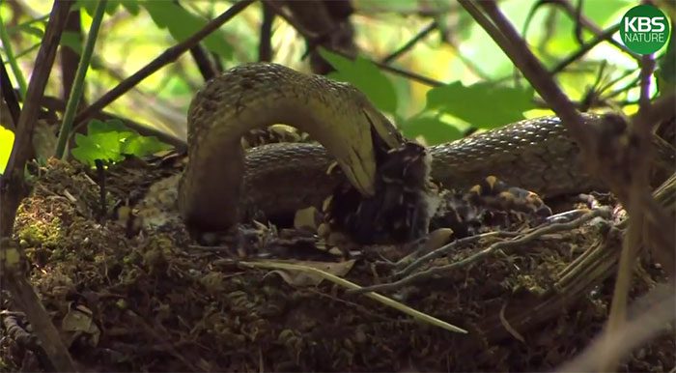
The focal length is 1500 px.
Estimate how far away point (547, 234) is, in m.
0.767
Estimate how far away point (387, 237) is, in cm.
82.1
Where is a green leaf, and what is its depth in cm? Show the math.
Pixel: (481, 102)
Opposite edges: (427, 100), (534, 106)
Size in the image = sqrt((534 - 427)^2 + (106 - 100)^2) = 107 px
Physical size ≈ 6.2 cm
Depth = focal length * physical size / size in the image = 1500 * 6.2 / 107 = 86.9 cm
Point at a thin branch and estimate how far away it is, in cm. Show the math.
Pixel: (487, 251)
Opposite edges: (355, 292), (606, 211)
Size in the image = sqrt((606 - 355)^2 + (292 - 211)^2) = 264 px
Physical size ≈ 13.2 cm
Depth = focal length * physical size / size in the image = 1500 * 13.2 / 264 = 75.0 cm
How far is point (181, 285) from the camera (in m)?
0.734
